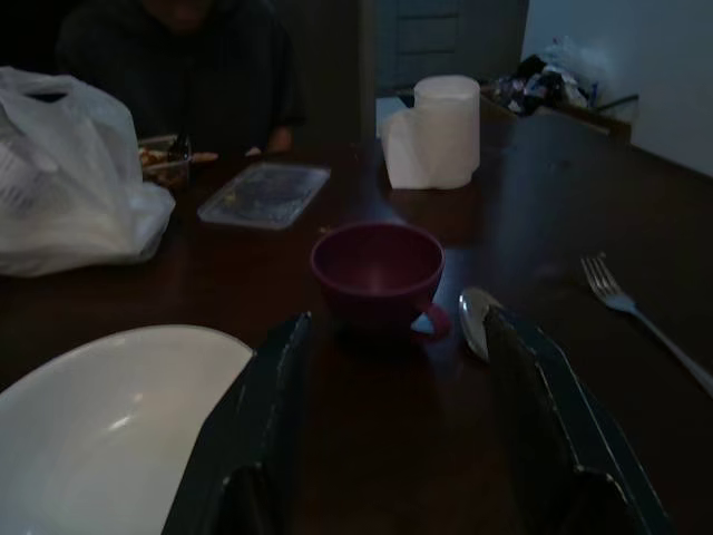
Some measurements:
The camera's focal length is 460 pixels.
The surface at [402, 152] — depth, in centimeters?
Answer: Approximately 55.4 cm.
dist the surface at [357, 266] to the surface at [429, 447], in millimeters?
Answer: ~148 mm
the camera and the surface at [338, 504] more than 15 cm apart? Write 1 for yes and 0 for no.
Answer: 1
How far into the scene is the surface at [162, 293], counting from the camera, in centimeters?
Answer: Around 40.0 cm.
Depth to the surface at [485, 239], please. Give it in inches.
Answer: 18.0 in, roughly.
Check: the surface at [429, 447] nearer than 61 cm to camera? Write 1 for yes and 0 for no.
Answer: 1
